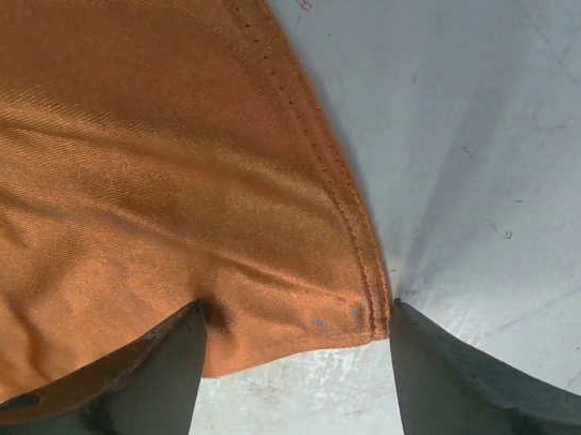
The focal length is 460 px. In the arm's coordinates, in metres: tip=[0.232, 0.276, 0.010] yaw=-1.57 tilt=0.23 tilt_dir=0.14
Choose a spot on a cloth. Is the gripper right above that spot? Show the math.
Cloth: at (98, 177)
Where the gripper would land: (296, 309)
Error right in the image ~ -0.052 m
Error up in the image ~ 0.048 m
Image right, in the arm's axes = (cos(yaw), sin(yaw)) = (cos(-1.57), sin(-1.57)) = (0.001, -1.000)
Image up, in the arm's axes = (-sin(yaw), cos(yaw)) = (1.000, 0.001)
Move = error right * image right + error up * image up = -0.052 * (0.001, -1.000) + 0.048 * (1.000, 0.001) = (0.048, 0.052) m
Target = tip + move = (0.232, 0.276) + (0.048, 0.052) = (0.280, 0.328) m
Length of the move = sqrt(0.048**2 + 0.052**2) = 0.071 m
Lined up (within 0.02 m)? 0.071 >= 0.02, so no
